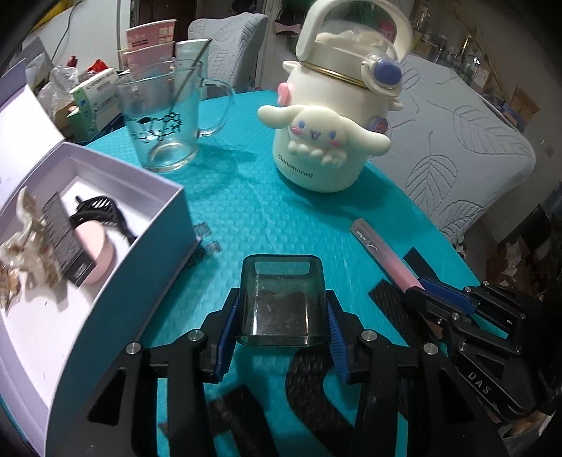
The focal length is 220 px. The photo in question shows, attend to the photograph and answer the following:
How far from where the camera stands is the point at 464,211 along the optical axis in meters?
0.250

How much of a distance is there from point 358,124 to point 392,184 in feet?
0.470

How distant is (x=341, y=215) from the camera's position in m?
0.202

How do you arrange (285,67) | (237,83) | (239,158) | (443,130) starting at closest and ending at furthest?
(285,67) → (239,158) → (443,130) → (237,83)

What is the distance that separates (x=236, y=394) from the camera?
0.107m

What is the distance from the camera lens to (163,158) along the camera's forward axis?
7.20 inches

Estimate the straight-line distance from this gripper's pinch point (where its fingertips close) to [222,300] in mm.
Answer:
41

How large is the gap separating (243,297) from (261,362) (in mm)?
58

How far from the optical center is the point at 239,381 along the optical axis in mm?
112

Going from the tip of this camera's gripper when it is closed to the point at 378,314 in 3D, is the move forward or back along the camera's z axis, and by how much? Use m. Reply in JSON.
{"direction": "forward", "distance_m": 0.021}

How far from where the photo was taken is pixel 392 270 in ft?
0.537

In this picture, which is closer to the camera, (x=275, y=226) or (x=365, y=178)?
(x=275, y=226)

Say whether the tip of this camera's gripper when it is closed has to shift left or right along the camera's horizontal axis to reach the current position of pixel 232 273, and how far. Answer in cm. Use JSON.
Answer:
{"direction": "left", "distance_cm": 3.5}

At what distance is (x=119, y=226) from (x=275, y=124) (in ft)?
0.476

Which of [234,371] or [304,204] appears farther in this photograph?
[304,204]

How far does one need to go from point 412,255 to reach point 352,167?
108 millimetres

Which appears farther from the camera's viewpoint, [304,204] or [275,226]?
[304,204]

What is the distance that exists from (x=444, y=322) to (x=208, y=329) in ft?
0.479

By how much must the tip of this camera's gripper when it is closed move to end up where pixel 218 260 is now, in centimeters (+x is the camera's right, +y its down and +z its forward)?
(-4.6, -1.8, 2.7)

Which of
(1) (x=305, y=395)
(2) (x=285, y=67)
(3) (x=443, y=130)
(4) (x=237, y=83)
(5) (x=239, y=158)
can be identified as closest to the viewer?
(1) (x=305, y=395)

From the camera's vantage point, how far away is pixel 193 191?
192 mm

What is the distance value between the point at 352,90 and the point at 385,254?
0.134 metres

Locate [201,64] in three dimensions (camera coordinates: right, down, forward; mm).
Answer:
(-71, -157, 139)

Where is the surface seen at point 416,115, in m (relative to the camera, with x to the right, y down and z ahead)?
(0.240, -0.216, 0.277)

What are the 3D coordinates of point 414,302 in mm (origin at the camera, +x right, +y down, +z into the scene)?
(105, 51, 140)

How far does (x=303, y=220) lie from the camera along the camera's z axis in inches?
7.53

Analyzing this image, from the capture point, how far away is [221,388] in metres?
0.107
